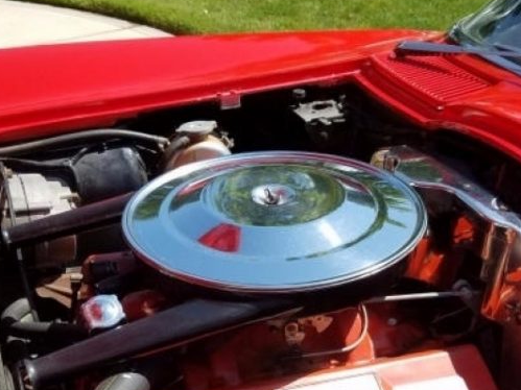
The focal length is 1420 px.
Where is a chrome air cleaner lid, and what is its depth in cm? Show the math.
Position in the image: (274, 221)
Edge pixels: (123, 225), (424, 219)
Apparent size = sqrt((424 - 123)**2 + (225 - 219)**2) = 301 px
Actual size ~ 35.0 cm
Distance = focal length * actual size / apparent size = 1420 * 35.0 / 301 = 165.1 cm
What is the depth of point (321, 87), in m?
2.215
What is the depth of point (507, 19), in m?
2.202
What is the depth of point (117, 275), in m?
1.733
